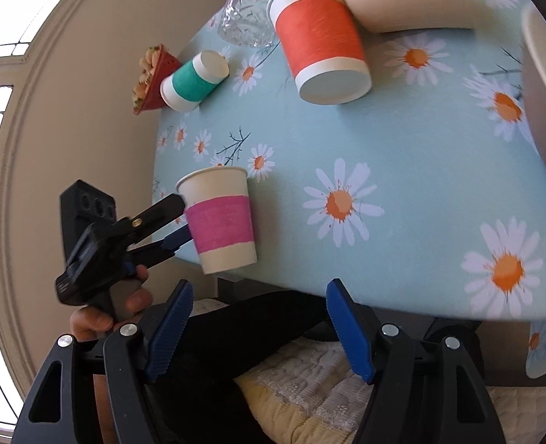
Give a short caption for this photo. Robot grippers and banded cups at a daisy-patterned table
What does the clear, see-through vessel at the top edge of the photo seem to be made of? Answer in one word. Glass
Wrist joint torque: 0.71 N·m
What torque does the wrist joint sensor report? The wrist joint torque reads 0.71 N·m.
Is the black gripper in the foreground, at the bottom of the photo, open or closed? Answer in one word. Open
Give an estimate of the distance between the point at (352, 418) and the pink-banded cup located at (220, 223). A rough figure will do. From the point at (352, 418) to the pink-banded cup located at (220, 223) it is 0.34 m.
